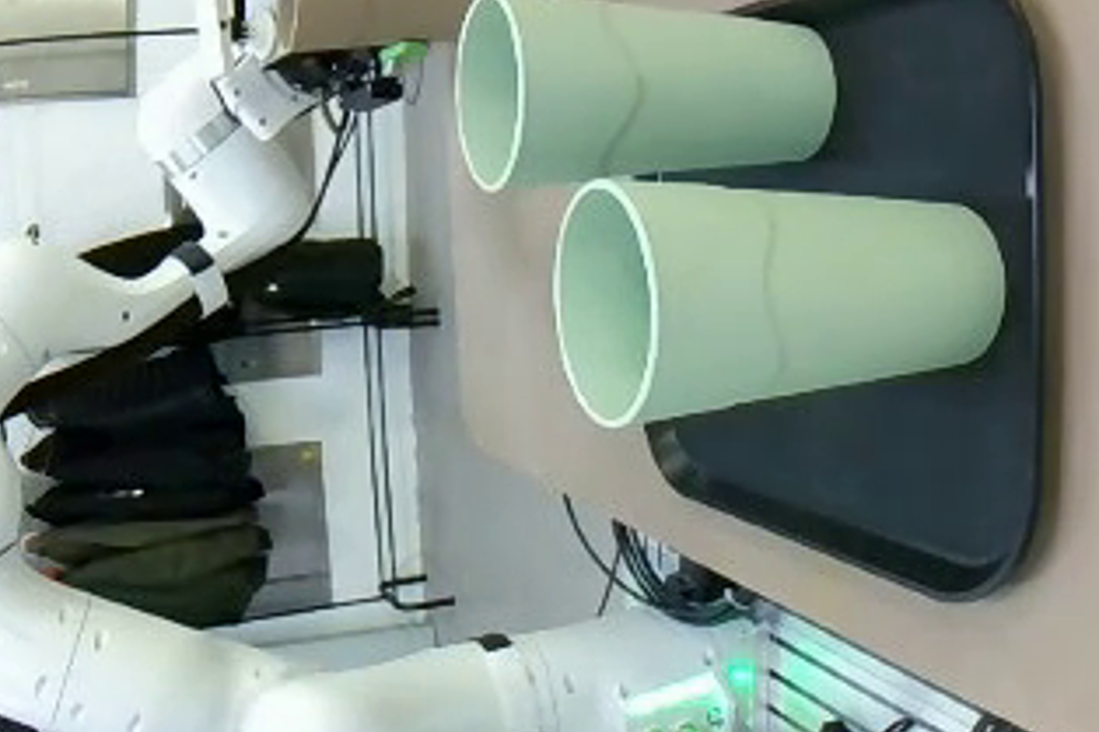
1. Does the pale green cup @ (x=708, y=299) come in narrower than 8.9 cm? Yes or no?
yes
2. which way does the pale green cup @ (x=708, y=299) need to move to get to the tray @ (x=911, y=481)? left or right?
right
3. with the tray @ (x=911, y=481) as reference, is the pale green cup @ (x=708, y=299) up or down in the image
up
